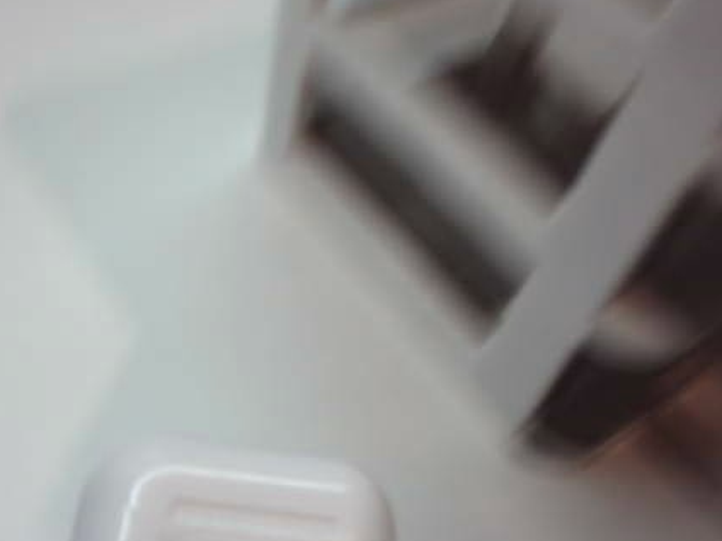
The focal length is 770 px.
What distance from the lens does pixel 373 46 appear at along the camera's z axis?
0.244 m

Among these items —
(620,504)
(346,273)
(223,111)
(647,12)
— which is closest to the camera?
(647,12)

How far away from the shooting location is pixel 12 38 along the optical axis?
312 mm

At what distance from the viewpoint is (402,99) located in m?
0.220

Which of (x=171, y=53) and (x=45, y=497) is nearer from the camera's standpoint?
(x=45, y=497)

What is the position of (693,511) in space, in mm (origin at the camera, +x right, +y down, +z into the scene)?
(94, 69, 225)

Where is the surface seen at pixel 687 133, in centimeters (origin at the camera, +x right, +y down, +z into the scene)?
(6.2, -2.6, 15.5)

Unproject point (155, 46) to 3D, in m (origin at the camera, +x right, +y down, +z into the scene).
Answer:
(-0.087, -0.094, 0.326)

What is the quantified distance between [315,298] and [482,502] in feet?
0.270

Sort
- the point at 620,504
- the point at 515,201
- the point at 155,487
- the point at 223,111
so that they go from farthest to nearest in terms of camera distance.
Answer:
the point at 223,111
the point at 620,504
the point at 515,201
the point at 155,487

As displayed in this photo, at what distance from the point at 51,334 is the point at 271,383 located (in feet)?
0.219

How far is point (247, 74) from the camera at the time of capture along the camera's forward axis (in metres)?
0.325

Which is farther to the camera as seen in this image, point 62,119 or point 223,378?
point 62,119

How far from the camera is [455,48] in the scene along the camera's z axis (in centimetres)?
26.0

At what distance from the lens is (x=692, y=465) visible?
236 millimetres

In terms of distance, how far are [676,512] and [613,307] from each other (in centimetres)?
7.5

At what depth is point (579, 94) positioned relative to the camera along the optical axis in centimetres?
25.9

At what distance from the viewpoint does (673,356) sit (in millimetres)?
189

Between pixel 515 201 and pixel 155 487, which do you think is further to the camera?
pixel 515 201

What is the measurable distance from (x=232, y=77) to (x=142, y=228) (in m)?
0.095

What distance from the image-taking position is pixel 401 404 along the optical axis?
0.230m

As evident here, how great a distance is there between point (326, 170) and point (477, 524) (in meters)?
0.143

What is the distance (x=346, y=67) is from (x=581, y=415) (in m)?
0.123
